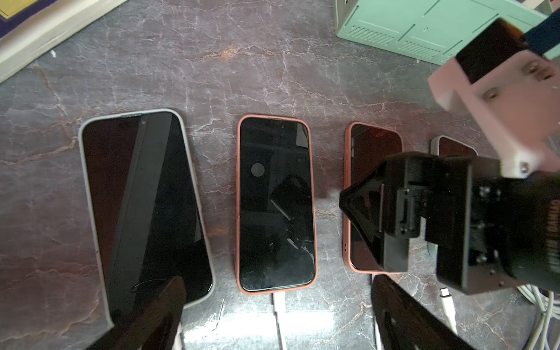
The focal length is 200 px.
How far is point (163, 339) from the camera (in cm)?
8.1
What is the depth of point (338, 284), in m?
0.19
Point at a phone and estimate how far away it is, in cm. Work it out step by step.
Pixel: (275, 237)
Edge pixels: (236, 204), (314, 204)
Span in the image = 314 − 236 = 78 px
Real span ≈ 7.4 cm
Depth = focal length × real span ÷ span in the image = 200 × 7.4 ÷ 78 = 19.0 cm
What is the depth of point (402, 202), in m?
0.12
